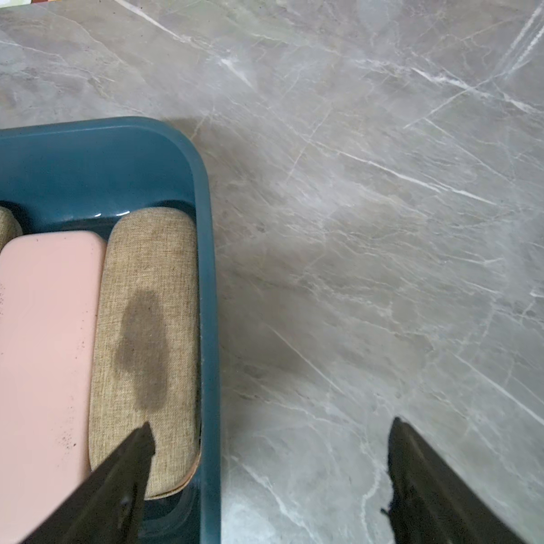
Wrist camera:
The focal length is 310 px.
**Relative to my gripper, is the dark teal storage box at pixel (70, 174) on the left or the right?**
The dark teal storage box at pixel (70, 174)? left.

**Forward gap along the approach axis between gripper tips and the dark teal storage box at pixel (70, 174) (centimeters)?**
Around 14.9 cm to go.

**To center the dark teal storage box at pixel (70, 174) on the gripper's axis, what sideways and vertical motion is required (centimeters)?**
It's 13.3 cm to the left and 5.0 cm up in the gripper's frame.

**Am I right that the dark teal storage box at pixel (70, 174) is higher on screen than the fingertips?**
Yes.

